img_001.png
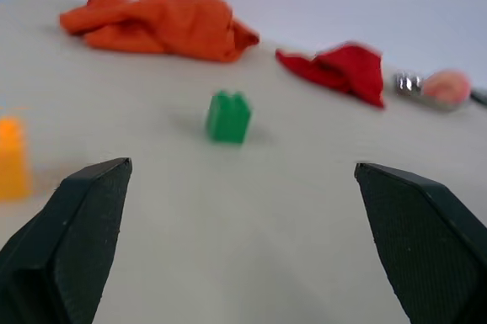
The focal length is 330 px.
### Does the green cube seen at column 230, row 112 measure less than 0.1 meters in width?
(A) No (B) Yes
(B) Yes

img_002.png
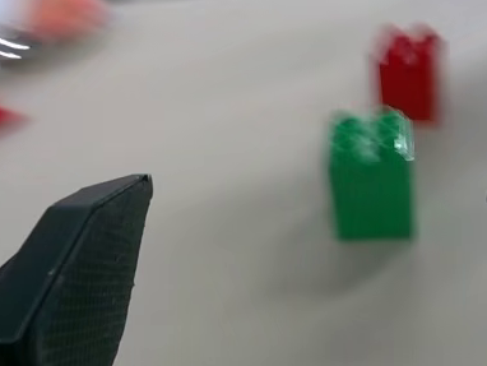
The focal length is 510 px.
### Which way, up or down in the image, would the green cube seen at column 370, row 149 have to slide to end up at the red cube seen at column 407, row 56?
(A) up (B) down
(A) up

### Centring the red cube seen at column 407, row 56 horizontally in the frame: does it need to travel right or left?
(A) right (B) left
(B) left

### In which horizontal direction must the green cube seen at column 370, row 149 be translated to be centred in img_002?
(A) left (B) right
(A) left

